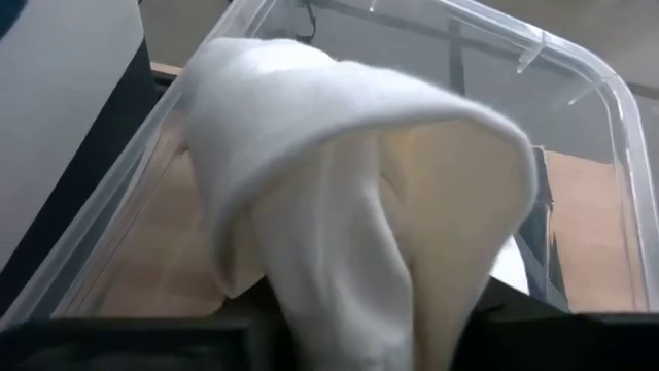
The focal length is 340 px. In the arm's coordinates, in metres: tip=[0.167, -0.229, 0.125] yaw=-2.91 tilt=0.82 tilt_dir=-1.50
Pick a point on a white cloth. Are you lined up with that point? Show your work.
White cloth: pixel (360, 186)
Where the gripper would land if lowered straight down: (368, 243)
Error right in the image ≈ -0.012 m
Error up in the image ≈ 0.000 m
Image right, in the arm's axes = (cos(yaw), sin(yaw)) = (cos(-2.91), sin(-2.91)) = (-0.973, -0.230)
Image up, in the arm's axes = (-sin(yaw), cos(yaw)) = (0.230, -0.973)
Move = error right × image right + error up × image up = -0.012 × (-0.973, -0.230) + 0.000 × (0.230, -0.973) = (0.012, 0.003) m
New position = tip + move = (0.167, -0.229) + (0.012, 0.003) = (0.179, -0.226) m
Distance to move = √(0.012² + 0.003²) = 0.012 m
Lined up (within 0.02 m)? 0.012 < 0.02, so yes
